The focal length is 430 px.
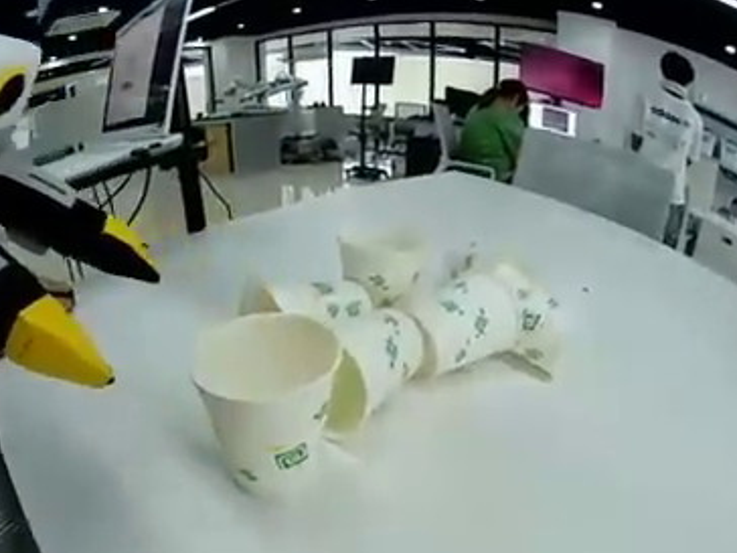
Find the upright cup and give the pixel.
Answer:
[270, 396]

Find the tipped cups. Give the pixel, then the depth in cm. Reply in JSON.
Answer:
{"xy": [446, 304], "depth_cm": 31.5}

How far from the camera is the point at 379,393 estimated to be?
0.250 meters

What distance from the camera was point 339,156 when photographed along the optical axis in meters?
5.373

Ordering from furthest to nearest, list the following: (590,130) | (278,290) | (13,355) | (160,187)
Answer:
(160,187) > (590,130) > (278,290) > (13,355)

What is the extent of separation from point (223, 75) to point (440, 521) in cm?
660.7

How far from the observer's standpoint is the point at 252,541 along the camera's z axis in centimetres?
18.2

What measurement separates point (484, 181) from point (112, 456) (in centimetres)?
113.2

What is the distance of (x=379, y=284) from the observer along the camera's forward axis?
340 millimetres

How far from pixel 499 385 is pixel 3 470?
0.397 metres

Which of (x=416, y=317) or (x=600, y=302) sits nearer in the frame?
(x=416, y=317)

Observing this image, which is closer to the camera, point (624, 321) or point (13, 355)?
point (13, 355)

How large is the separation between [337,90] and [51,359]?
620.4 cm

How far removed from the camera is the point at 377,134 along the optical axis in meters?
5.215

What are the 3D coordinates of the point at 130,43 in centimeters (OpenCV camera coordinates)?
(-37.1, -44.1, 58.5)

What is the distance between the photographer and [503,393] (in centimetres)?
31.5

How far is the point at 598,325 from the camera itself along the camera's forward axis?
443 millimetres

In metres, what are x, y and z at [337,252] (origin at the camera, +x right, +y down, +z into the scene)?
(-0.040, -0.032, 0.559)

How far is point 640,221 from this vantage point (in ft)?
3.102
